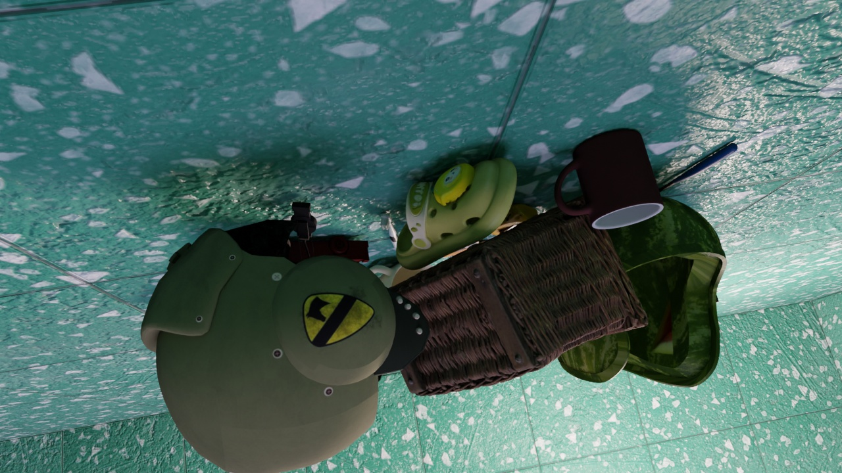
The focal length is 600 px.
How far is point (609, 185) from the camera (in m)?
0.595
